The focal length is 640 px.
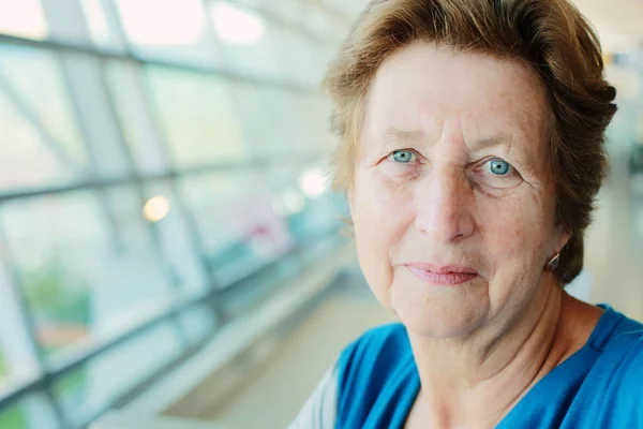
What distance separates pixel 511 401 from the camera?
1.17 meters

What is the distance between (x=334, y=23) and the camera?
6246 mm

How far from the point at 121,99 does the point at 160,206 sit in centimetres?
100

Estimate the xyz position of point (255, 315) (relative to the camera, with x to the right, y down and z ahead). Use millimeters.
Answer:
(-525, 807, 5078)

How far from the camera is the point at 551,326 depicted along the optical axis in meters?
1.19

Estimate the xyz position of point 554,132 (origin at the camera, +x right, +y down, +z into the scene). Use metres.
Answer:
(0.40, -0.14, 1.10)

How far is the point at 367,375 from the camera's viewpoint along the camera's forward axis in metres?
1.39

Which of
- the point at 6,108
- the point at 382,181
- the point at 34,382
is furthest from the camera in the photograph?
the point at 6,108

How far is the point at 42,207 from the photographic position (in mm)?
4648

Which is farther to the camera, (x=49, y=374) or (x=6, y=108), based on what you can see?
(x=6, y=108)

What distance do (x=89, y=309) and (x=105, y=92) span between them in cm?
180

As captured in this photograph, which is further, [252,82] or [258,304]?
[252,82]

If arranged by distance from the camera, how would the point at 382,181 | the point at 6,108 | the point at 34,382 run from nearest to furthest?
the point at 382,181
the point at 34,382
the point at 6,108

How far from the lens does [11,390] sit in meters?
3.72

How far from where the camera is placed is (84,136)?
16.6 ft

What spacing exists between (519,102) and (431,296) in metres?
0.36

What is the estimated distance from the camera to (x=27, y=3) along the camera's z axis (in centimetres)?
429

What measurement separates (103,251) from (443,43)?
4.84 m

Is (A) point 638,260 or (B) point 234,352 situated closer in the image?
(A) point 638,260

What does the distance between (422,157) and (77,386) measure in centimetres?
394

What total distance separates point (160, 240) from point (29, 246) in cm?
160

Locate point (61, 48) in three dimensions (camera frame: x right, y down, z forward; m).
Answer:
(-1.87, -1.19, 4.58)

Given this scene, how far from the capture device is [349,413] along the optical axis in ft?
4.47
